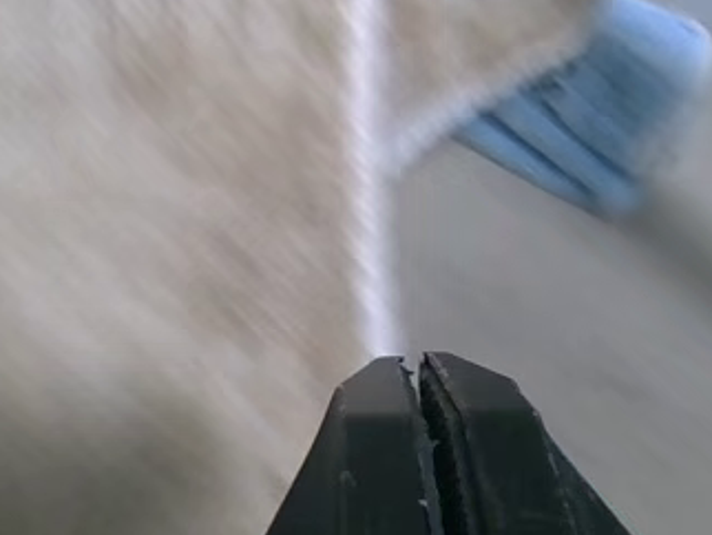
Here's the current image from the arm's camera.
From the camera's point of view, which is nearer: the spot at pixel (631, 124) or the spot at pixel (465, 471)? The spot at pixel (465, 471).
Which object has the greater depth, the spot at pixel (372, 416) or the spot at pixel (352, 138)? The spot at pixel (352, 138).
I'd like the distance from the camera to the spot at pixel (330, 469). 7.3 cm.
